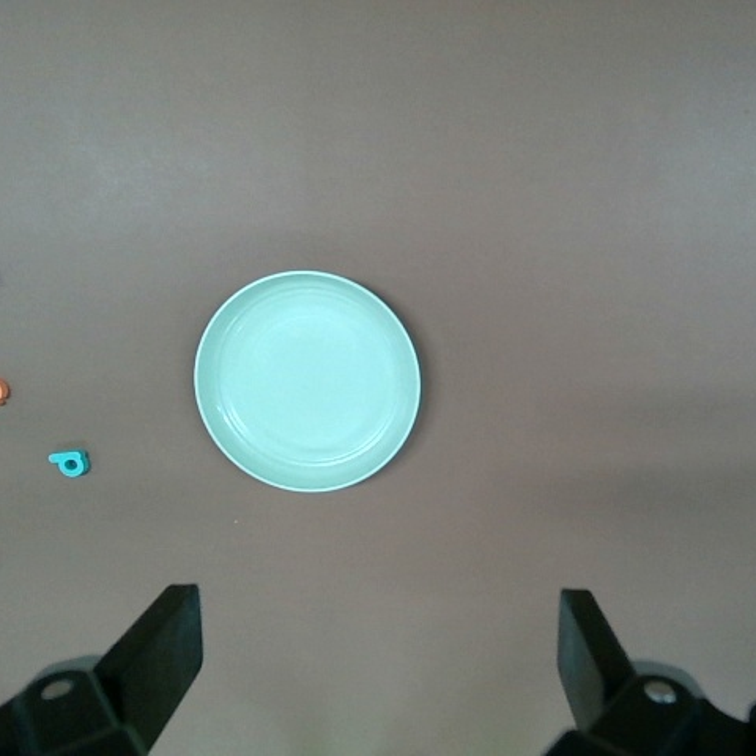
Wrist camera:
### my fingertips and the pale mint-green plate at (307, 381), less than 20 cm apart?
No.

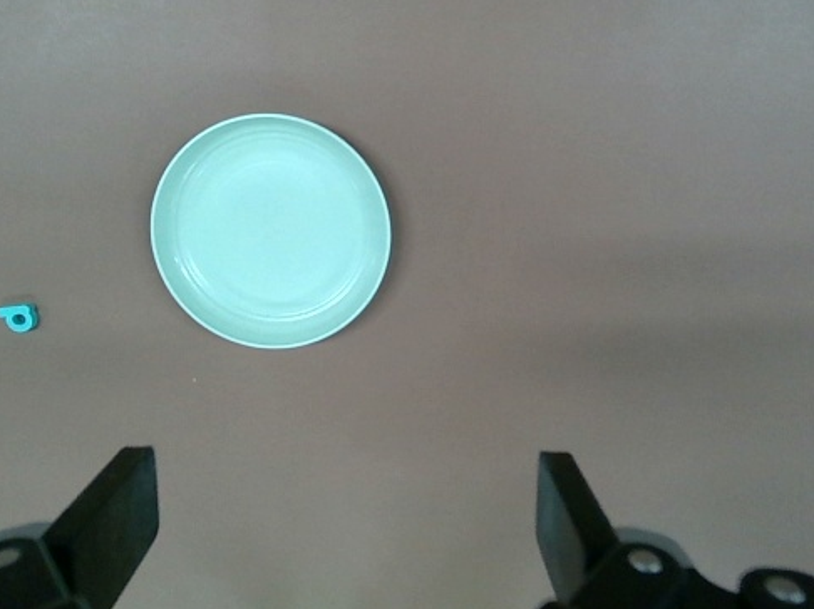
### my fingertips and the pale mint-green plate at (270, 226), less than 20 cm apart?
No.

